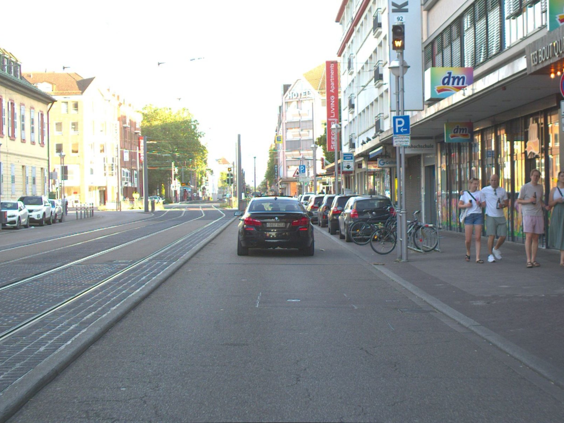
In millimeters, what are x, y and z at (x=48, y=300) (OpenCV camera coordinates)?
(-3219, 1219, 16661)

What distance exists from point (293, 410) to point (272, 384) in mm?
1158

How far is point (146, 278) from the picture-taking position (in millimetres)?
20442

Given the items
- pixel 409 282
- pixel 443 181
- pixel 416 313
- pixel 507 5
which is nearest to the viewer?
pixel 416 313

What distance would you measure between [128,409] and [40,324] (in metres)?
5.25

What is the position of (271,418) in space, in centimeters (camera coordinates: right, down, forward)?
(-7, 140, 821)

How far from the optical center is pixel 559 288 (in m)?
18.4

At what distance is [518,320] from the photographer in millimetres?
14520

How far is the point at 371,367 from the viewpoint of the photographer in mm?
10661

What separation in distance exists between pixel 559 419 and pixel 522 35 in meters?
24.0

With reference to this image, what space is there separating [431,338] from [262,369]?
9.64 feet

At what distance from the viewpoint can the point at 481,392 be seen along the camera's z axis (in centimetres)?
940

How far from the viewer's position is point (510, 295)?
58.0 feet

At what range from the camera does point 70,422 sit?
8.13m

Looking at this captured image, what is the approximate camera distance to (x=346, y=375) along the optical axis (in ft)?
33.6

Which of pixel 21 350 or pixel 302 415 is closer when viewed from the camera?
pixel 302 415

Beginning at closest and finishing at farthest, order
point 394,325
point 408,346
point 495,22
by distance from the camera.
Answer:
point 408,346
point 394,325
point 495,22

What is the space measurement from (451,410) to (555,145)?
64.7 ft

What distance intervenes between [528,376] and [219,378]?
2630 millimetres

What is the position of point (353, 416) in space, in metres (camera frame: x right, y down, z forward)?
(0.49, 1.39, 8.25)

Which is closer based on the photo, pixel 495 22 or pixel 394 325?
pixel 394 325

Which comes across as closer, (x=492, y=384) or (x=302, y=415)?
(x=302, y=415)

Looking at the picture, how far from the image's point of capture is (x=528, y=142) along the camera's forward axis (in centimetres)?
3135
